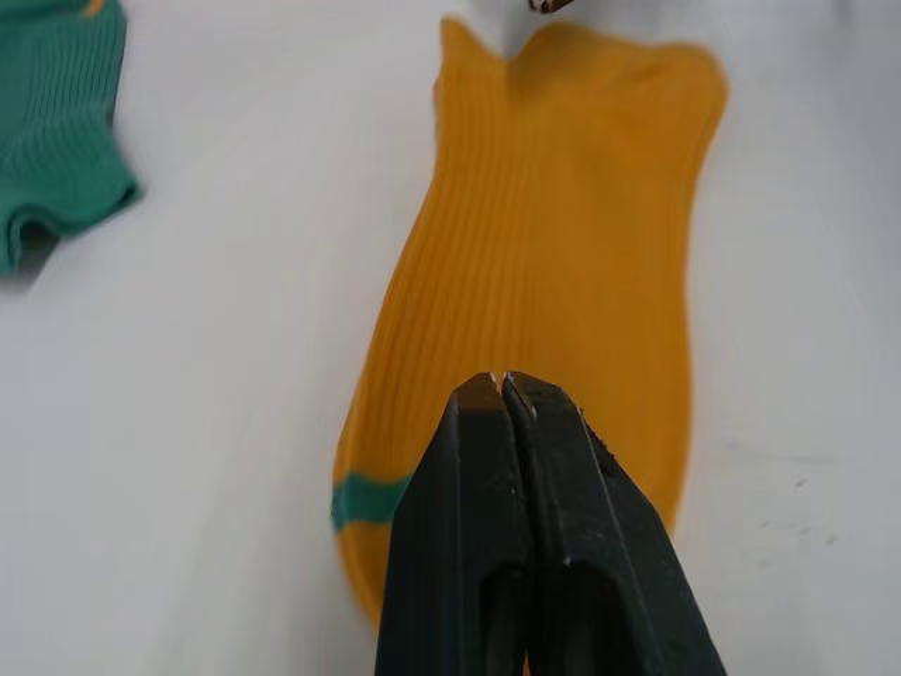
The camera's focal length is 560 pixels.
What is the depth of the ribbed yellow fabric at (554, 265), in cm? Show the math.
True size ≈ 7.6 cm
Edges: (404, 249), (683, 280)
Size in pixels = sqrt((683 - 404)^2 + (280 - 249)^2) = 281 px
Distance from the camera = focal length * true size / size in pixels = 560 * 7.6 / 281 = 15.1 cm
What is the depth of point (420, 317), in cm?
14.1
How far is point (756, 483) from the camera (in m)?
0.12
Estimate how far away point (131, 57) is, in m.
0.26
